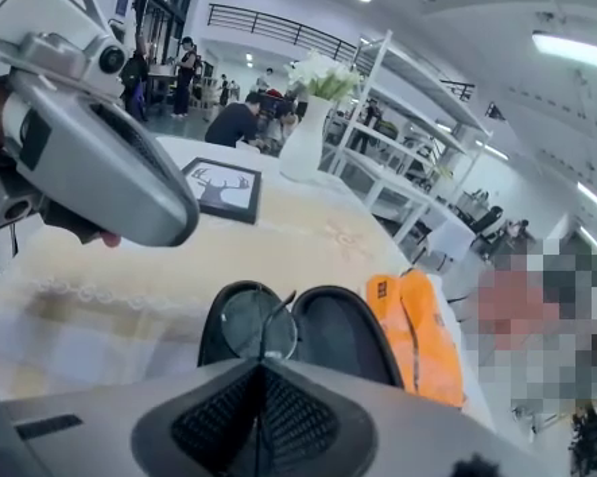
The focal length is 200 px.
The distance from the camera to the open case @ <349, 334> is 0.17 m.
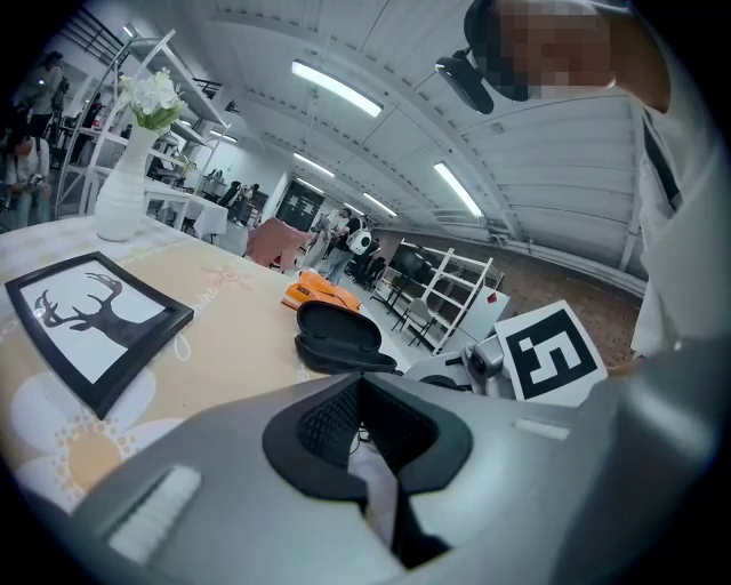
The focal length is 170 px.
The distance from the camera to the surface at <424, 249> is 4.22 m.
